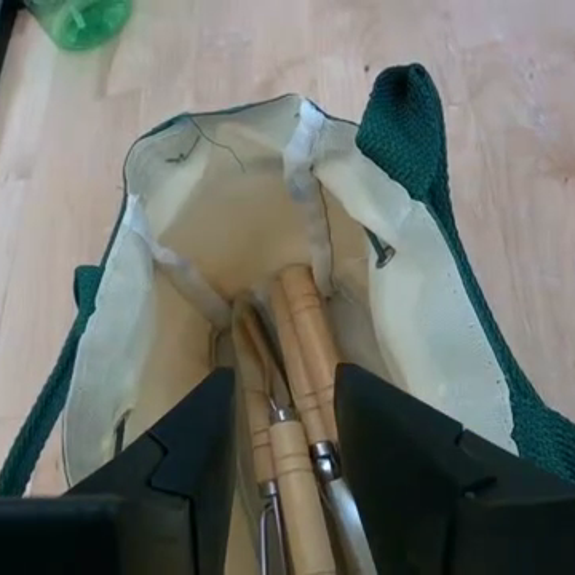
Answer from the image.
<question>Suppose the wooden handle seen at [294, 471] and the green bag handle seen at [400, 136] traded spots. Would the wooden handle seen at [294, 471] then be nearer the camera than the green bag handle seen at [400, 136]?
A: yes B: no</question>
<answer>A</answer>
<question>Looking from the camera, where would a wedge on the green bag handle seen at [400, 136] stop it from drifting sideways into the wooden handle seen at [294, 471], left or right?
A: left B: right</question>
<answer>A</answer>
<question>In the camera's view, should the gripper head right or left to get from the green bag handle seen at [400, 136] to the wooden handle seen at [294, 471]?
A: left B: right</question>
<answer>A</answer>
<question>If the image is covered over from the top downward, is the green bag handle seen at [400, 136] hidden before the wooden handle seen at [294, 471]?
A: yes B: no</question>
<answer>A</answer>
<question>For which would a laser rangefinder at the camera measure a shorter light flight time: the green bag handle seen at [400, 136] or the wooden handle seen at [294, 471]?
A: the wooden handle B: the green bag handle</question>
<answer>B</answer>
